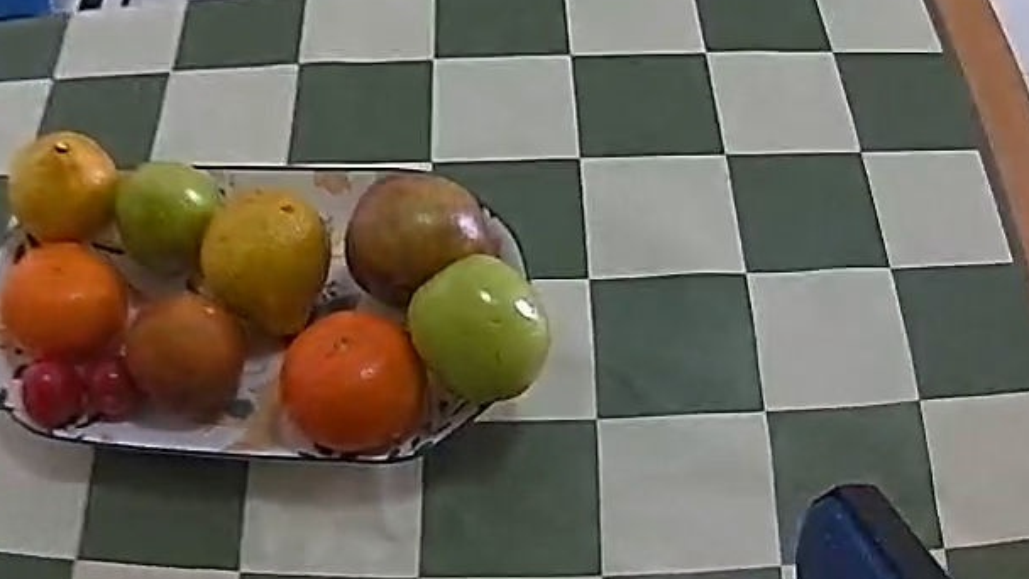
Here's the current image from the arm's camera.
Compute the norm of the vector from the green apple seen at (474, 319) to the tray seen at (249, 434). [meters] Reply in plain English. The direct distance between the green apple seen at (474, 319) and the tray seen at (249, 434) works out to 0.12 meters.
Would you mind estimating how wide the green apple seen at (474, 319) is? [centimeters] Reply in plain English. A grasp on the green apple seen at (474, 319) requires a jaw opening of about 5 centimeters.
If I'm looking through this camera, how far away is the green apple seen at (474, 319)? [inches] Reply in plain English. From the viewpoint of this photo, the green apple seen at (474, 319) is 16 inches away.
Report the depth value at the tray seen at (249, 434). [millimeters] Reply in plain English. Seen from the camera, the tray seen at (249, 434) lies at a depth of 461 millimeters.
